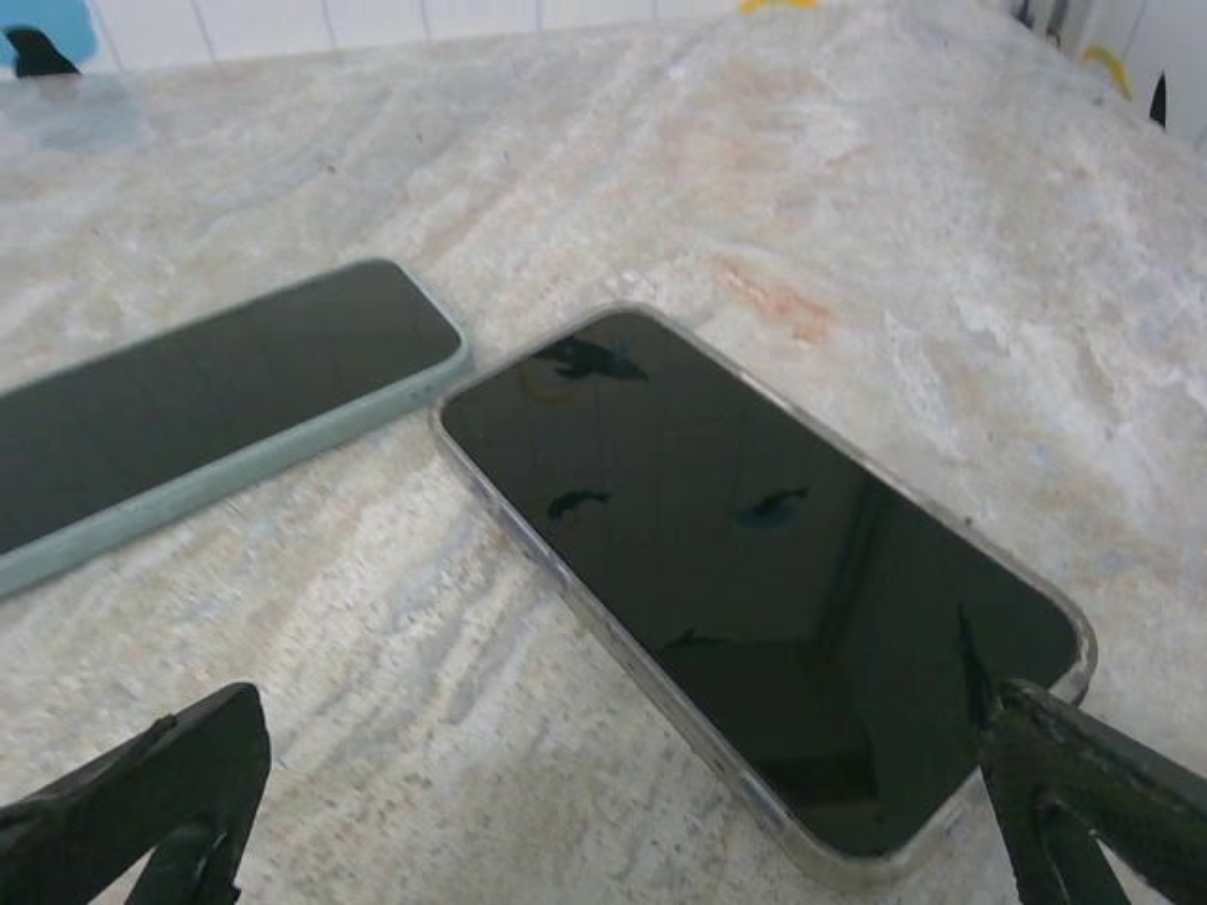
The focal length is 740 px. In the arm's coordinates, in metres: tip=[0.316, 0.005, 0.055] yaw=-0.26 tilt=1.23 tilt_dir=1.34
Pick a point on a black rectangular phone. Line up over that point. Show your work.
Black rectangular phone: at (785, 602)
Spot straight below the gripper: (644, 843)
Offset right in the image ≈ 0.030 m
Offset up in the image ≈ 0.042 m
Image right, in the arm's axes = (cos(yaw), sin(yaw)) = (cos(-0.26), sin(-0.26)) = (0.966, -0.257)
Image up, in the arm's axes = (-sin(yaw), cos(yaw)) = (0.257, 0.966)
Move = offset right × image right + offset up × image up = 0.030 × (0.966, -0.257) + 0.042 × (0.257, 0.966) = (0.040, 0.033) m
Goal = tip + move = (0.316, 0.005) + (0.040, 0.033) = (0.356, 0.038) m
Length of the move = √(0.040² + 0.033²) = 0.052 m
Already lined up (within 0.02 m)? 0.052 ≥ 0.02, so no
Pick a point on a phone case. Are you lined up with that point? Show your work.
Phone case: at (853, 875)
Spot straight below the gripper: (644, 843)
Offset right in the image ≈ 0.034 m
Offset up in the image ≈ -0.007 m
Image right, in the arm's axes = (cos(yaw), sin(yaw)) = (cos(-0.26), sin(-0.26)) = (0.966, -0.257)
Image up, in the arm's axes = (-sin(yaw), cos(yaw)) = (0.257, 0.966)
Move = offset right × image right + offset up × image up = 0.034 × (0.966, -0.257) + (-0.007) × (0.257, 0.966) = (0.031, -0.015) m
Goal = tip + move = (0.316, 0.005) + (0.031, -0.015) = (0.347, -0.010) m
Length of the move = √(0.031² + (-0.015)²) = 0.034 m
Lined up (within 0.02 m)? 0.034 ≥ 0.02, so no
